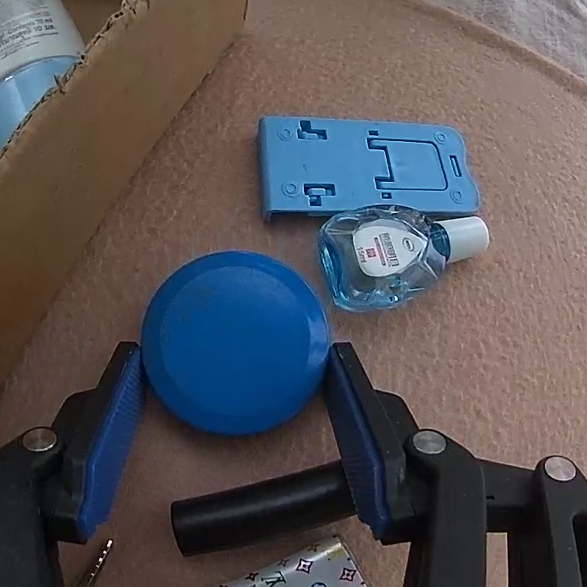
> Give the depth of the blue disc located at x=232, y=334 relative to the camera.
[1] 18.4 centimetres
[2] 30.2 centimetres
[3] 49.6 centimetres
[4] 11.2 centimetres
[4]
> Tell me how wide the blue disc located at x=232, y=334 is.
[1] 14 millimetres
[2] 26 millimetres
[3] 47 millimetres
[3]
